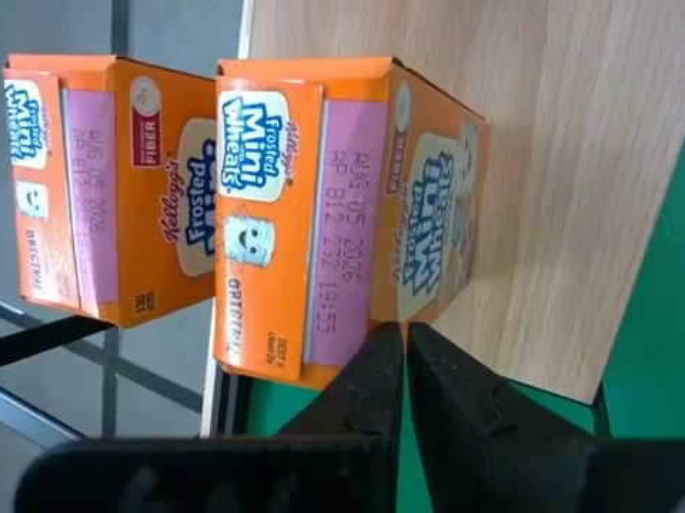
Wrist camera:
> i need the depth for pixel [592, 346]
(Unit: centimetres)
18.7
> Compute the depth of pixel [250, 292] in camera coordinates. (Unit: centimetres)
10.1
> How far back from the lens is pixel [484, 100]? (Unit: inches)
7.4
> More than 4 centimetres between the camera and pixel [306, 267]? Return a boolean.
true
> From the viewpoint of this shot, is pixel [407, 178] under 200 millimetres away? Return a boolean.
true
